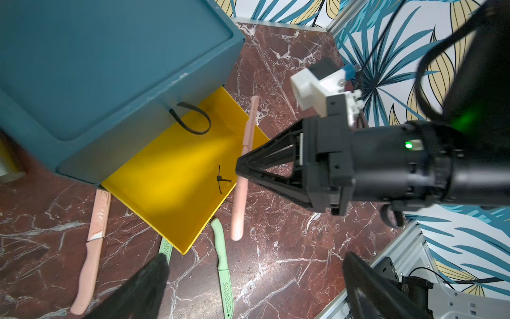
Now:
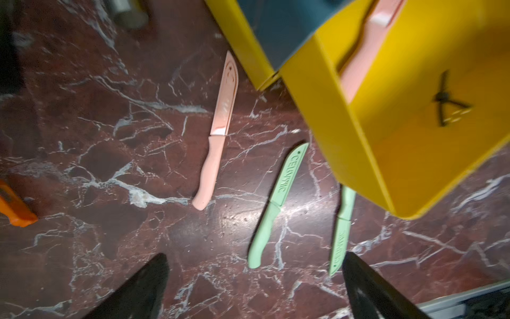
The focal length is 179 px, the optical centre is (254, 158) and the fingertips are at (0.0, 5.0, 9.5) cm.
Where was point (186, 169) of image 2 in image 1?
[64, 279]
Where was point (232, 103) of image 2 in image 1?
[106, 211]
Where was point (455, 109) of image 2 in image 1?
[227, 183]
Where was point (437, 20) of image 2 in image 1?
[210, 145]
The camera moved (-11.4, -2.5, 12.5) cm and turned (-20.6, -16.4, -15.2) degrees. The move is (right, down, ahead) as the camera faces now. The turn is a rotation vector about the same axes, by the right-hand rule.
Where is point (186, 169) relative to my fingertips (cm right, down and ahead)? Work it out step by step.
Match in image 1: (64, 279)
Lens distortion: small
Corrected for the turn = (64, 279) rotated by (20.6, 16.4, 15.2) degrees = (151, 156)
Parallax in x = 151 - 186 = -35 px
Pixels from centre = 151 - 254 = -103 px
Depth = (focal length * move right - pixels from centre * move ahead) / parallax = (179 * (-11.4) - (-103) * 12.5) / (-35) = (-2040.6 - (-1287.5)) / (-35) = -753.1 / (-35) = 21.5 cm
Right of the camera: about -8.2 cm
Down from the camera: about 1.1 cm
From the fingertips = (right, down, depth) - fingertips = (-8.2, 1.1, 21.5) - (0.0, 5.0, 9.5) = (-8.2, -3.9, 12.0) cm
Is that point where the fingertips would close? no
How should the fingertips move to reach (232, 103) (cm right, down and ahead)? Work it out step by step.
Match in image 1: (106, 211)
Lens distortion: small
Corrected for the turn = (106, 211) rotated by (20.6, 16.4, 15.2) degrees = (178, 115)
Parallax in x = 178 - 232 = -54 px
Pixels from centre = 178 - 254 = -76 px
Depth = (focal length * move right - pixels from centre * move ahead) / parallax = (179 * (-11.4) - (-76) * 12.5) / (-54) = (-2040.6 - (-950)) / (-54) = -1090.6 / (-54) = 20.2 cm
Right of the camera: about -2.5 cm
Down from the camera: about -5.9 cm
From the fingertips = (right, down, depth) - fingertips = (-2.5, -5.9, 20.2) - (0.0, 5.0, 9.5) = (-2.5, -10.9, 10.7) cm
Is that point where the fingertips would close? no
